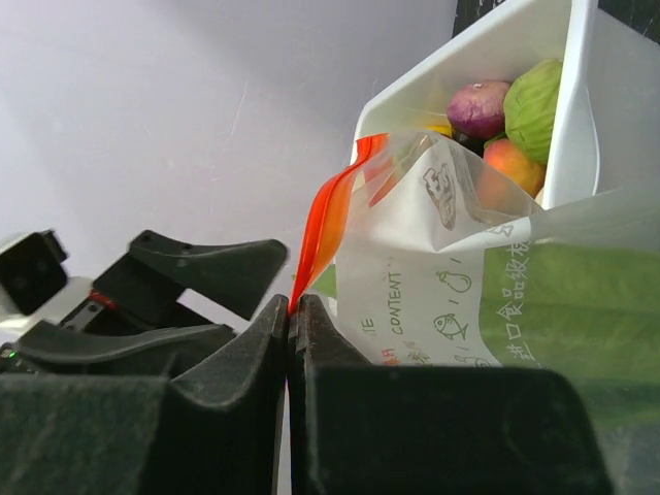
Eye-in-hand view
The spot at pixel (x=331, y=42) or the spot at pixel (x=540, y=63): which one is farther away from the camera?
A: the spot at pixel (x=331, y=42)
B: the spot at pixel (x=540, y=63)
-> A
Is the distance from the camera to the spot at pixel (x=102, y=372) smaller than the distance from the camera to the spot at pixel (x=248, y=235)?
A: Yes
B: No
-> A
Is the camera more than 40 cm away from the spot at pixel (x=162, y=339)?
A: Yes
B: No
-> B
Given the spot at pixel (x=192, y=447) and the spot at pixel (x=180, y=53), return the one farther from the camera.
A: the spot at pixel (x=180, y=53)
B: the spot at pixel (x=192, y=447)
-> A
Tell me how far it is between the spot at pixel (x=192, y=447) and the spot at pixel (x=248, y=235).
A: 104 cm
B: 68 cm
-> B
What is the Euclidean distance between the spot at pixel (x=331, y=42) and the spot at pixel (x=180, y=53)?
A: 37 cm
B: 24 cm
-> B
